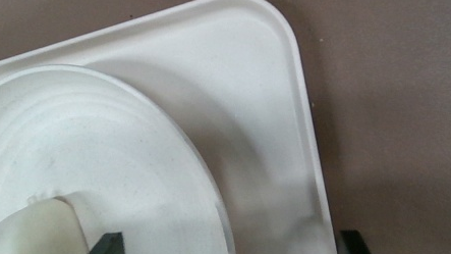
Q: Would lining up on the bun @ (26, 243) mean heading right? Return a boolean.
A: False
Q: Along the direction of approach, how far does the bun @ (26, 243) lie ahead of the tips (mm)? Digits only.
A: 27
